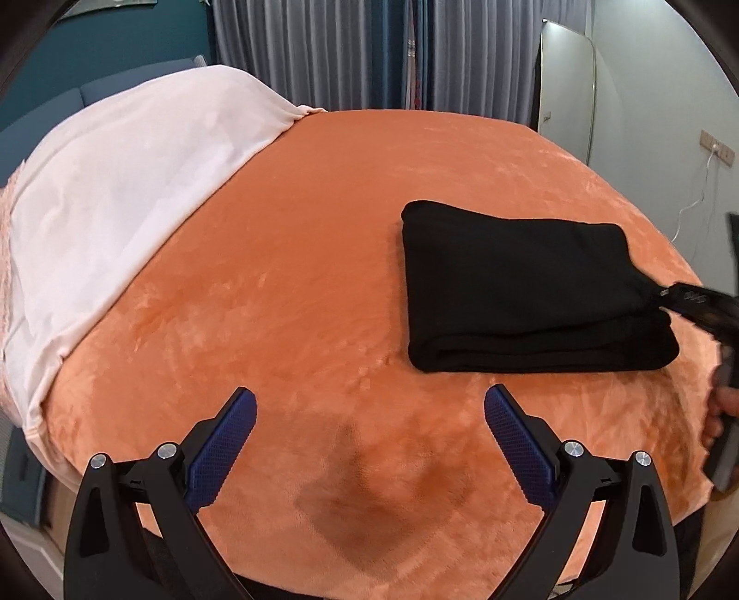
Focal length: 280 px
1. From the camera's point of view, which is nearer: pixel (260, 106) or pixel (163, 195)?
pixel (163, 195)
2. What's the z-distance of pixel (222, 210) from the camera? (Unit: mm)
467 millimetres
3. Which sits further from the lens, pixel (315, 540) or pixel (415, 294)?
pixel (415, 294)
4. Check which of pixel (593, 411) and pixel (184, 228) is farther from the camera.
pixel (184, 228)
